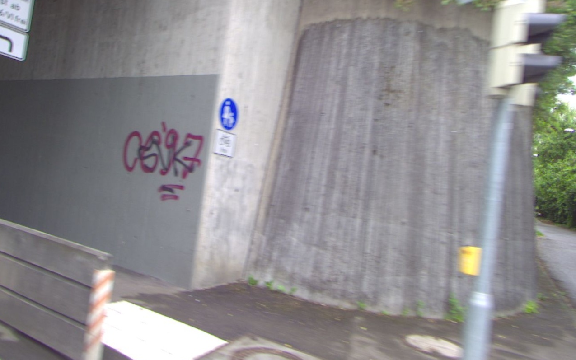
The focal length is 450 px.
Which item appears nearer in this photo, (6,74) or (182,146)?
(182,146)

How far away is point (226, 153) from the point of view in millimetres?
5699

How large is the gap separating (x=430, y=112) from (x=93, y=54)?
510cm

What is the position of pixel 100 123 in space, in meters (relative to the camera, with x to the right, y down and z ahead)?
(-2.83, -0.81, 6.53)

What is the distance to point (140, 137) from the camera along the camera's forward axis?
6093 mm

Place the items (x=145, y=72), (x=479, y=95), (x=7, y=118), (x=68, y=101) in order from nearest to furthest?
(x=145, y=72)
(x=479, y=95)
(x=68, y=101)
(x=7, y=118)

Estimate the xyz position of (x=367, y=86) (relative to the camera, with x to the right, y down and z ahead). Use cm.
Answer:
(110, -126, 635)

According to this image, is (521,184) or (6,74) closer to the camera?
(521,184)

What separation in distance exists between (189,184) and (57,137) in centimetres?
302

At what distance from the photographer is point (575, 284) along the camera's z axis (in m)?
10.0

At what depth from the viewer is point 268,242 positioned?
20.5 ft

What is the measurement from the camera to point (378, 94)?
6289 millimetres

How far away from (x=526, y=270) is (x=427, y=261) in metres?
1.85

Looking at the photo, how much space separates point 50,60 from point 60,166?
184 centimetres

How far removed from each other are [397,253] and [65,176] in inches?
201

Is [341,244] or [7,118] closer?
[341,244]

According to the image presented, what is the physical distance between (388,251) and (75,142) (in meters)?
4.94

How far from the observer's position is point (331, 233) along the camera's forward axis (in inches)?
236

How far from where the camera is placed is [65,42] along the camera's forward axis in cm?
717

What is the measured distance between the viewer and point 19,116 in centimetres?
766

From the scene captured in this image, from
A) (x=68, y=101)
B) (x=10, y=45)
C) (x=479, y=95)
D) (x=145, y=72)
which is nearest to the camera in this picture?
(x=10, y=45)

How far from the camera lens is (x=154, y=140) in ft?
19.5

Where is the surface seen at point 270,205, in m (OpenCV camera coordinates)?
(-0.25, 0.35, 6.37)
